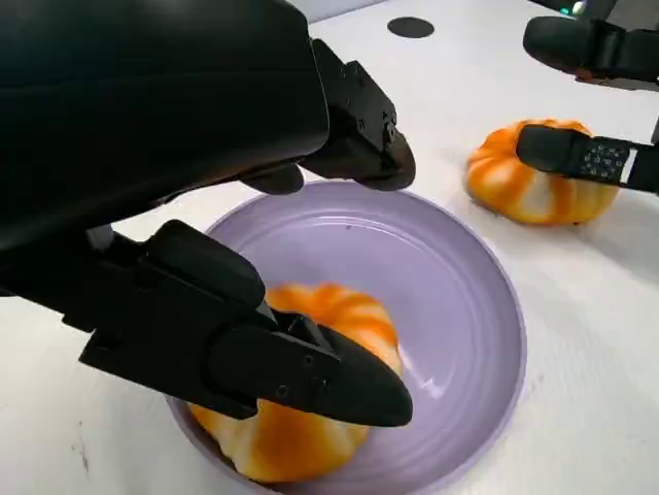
The z-distance from the camera to the point at (295, 416) is 16.8 centimeters.
From the point at (37, 308) to the point at (295, 416) it is 19.4 centimeters.
The range from the camera to the point at (607, 309) is 25.1 centimeters.
From the look of it, the point at (37, 308) is 25.3 centimeters from the camera.
The depth of the point at (422, 176) is 32.1 centimeters.
From the look of it, the point at (562, 429) is 21.0 centimeters from the camera.
In this image, the depth of the point at (25, 397) is roughly 21.9 centimeters.
The 3D distance between the point at (25, 397) and the point at (639, 114) comes to 51.7 centimeters.
